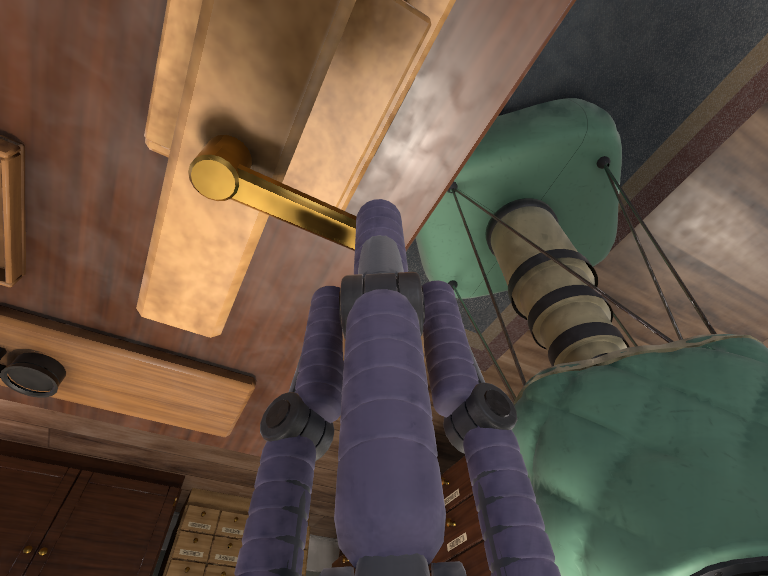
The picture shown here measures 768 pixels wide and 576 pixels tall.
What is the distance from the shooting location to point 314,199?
0.142 m

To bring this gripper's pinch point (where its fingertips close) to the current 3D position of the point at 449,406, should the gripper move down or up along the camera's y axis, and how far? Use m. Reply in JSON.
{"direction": "down", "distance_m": 0.030}

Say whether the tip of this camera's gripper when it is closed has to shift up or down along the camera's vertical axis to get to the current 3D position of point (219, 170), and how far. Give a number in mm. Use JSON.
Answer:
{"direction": "up", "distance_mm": 39}

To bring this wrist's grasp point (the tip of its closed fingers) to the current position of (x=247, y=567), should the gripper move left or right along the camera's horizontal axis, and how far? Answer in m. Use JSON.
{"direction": "left", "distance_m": 0.027}

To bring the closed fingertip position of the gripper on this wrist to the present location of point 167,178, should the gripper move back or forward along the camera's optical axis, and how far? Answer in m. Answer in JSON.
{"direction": "forward", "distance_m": 0.022}

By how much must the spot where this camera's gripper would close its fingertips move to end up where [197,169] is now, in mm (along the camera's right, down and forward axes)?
(-58, -39, -4)

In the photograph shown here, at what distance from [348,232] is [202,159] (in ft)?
0.169

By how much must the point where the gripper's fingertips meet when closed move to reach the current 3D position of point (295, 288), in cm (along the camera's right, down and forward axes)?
(-8.8, -0.2, 27.8)

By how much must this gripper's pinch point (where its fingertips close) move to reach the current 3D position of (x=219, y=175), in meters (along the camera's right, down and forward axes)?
(-0.052, -0.038, -0.002)

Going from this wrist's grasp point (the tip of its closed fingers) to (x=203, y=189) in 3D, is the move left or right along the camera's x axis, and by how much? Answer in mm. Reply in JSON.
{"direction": "left", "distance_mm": 58}

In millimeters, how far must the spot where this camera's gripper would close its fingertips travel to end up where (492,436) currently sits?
54

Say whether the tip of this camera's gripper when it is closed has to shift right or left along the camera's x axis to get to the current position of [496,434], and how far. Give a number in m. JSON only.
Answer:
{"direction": "right", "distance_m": 0.028}

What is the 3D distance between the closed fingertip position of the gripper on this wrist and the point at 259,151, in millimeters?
69

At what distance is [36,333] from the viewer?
0.412 m

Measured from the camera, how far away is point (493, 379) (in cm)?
174.3

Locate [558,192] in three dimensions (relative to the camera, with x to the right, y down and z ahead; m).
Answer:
(0.413, -0.226, 0.977)

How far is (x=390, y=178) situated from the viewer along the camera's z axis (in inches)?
13.41

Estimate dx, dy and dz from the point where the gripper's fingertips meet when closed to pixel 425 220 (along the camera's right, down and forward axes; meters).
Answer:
(0.038, -0.063, 0.237)
